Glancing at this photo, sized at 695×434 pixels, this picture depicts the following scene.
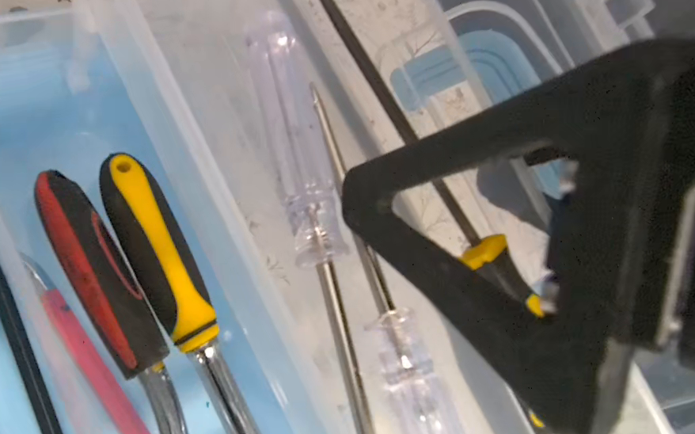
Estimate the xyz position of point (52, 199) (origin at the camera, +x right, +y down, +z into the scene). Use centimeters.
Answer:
(-8.8, -0.5, 14.5)

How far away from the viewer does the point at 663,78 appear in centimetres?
9.6

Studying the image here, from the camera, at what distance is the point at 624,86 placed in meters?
0.099

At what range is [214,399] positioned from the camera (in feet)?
0.544

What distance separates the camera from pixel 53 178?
14.7cm

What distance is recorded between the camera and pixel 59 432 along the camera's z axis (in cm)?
20.7

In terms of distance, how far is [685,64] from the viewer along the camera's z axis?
0.095 m

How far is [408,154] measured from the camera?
0.137m

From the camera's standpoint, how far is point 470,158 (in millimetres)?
125

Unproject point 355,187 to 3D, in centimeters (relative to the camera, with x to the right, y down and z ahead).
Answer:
(0.1, -0.7, 15.0)

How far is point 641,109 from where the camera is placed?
0.098 meters

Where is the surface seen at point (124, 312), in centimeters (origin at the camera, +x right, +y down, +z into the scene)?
(-6.5, 2.6, 14.5)
